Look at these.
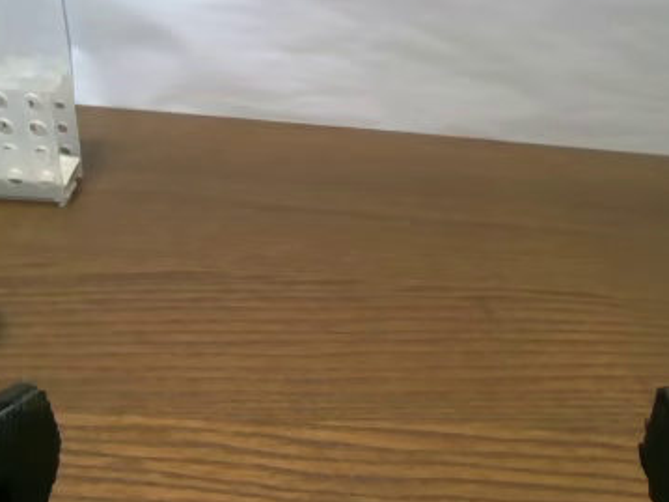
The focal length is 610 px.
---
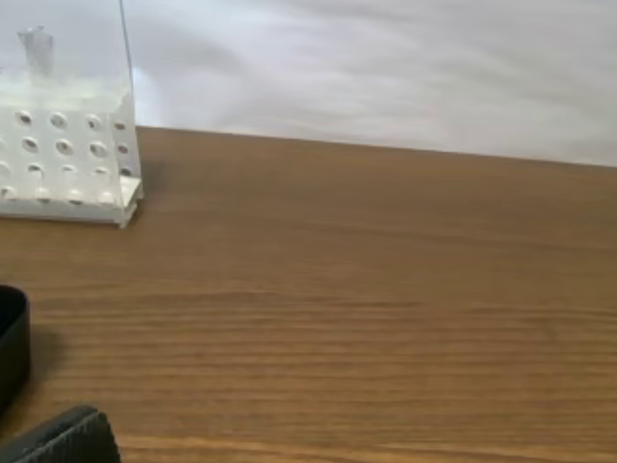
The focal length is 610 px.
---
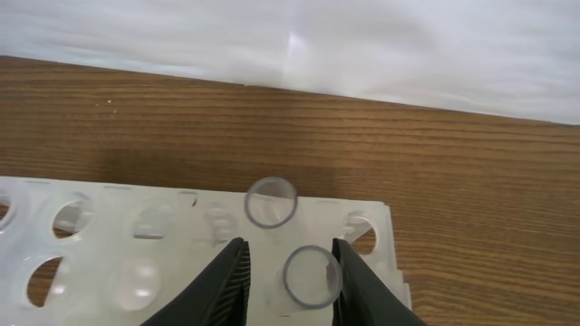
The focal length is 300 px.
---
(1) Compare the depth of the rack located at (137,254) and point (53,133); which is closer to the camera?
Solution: The rack located at (137,254)
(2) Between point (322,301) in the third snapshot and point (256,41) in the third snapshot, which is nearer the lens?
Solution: Point (322,301) in the third snapshot
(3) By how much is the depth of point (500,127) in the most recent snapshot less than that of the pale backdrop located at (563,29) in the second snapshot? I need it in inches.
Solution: 10.0 inches
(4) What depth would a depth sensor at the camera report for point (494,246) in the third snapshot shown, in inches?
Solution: 9.2 inches
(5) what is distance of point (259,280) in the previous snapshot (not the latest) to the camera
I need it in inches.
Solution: 16.7 inches
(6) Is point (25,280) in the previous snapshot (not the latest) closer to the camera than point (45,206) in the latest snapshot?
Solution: No
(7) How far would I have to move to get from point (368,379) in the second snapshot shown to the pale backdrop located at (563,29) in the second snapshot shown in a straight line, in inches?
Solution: 15.6 inches
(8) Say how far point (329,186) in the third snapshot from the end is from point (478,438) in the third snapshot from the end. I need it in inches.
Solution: 10.5 inches
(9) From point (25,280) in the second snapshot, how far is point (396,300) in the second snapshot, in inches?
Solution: 9.3 inches
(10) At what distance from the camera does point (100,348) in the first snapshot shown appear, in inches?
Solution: 13.3 inches
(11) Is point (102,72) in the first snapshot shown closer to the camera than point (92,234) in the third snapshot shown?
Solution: No
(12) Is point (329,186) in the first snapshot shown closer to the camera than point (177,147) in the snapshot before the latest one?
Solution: Yes
